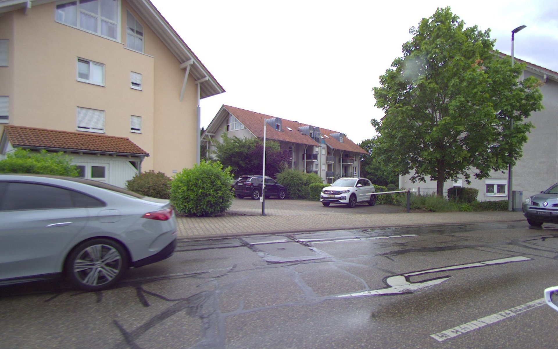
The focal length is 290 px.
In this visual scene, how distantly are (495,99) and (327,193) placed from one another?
28.1 feet

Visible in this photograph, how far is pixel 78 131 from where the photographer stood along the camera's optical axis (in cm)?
1394

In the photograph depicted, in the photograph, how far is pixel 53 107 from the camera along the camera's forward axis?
15745mm

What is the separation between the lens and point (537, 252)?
597 cm

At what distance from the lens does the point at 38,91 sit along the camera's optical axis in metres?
15.3

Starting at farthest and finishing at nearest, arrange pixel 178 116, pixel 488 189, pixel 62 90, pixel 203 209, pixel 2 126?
pixel 488 189 → pixel 178 116 → pixel 62 90 → pixel 2 126 → pixel 203 209

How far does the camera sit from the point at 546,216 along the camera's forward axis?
973cm

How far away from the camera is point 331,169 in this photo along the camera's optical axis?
174 ft

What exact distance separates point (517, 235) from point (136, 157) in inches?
598

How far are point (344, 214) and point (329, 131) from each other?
5123 centimetres

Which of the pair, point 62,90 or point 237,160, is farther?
point 237,160

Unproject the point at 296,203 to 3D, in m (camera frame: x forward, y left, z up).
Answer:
(15.23, -0.79, -1.37)

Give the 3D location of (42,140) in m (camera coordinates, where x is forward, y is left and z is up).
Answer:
(11.35, 9.46, 1.38)

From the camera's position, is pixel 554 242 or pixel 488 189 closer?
pixel 554 242

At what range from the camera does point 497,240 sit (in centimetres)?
692

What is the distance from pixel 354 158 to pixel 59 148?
181ft

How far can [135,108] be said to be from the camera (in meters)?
19.0

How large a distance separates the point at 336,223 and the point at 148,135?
15805 millimetres

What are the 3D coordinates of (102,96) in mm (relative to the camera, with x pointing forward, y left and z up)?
(17553, 10960, 4685)

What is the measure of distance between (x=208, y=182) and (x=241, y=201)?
6.00 meters

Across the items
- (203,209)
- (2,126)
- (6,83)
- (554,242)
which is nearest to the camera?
(203,209)

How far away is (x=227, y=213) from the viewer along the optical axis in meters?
10.2
